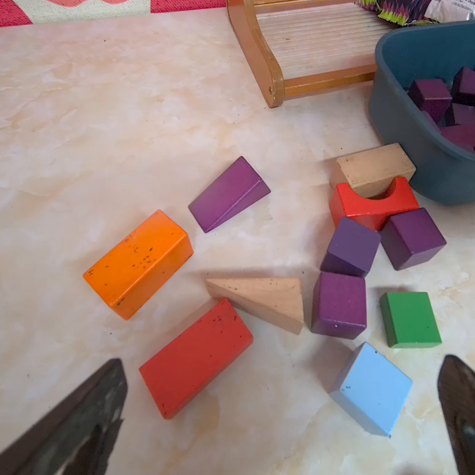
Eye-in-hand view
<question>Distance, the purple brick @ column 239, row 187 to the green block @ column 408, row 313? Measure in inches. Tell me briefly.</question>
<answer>About 5.7 inches.</answer>
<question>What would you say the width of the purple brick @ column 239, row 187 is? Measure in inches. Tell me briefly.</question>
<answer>That'd be about 1.2 inches.</answer>
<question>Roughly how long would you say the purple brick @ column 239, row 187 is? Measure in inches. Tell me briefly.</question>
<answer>I'd say 2.3 inches.</answer>
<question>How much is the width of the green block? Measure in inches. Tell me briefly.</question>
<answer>I'd estimate 1.2 inches.</answer>
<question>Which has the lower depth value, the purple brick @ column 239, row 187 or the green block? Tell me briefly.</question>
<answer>Looks like the green block.</answer>
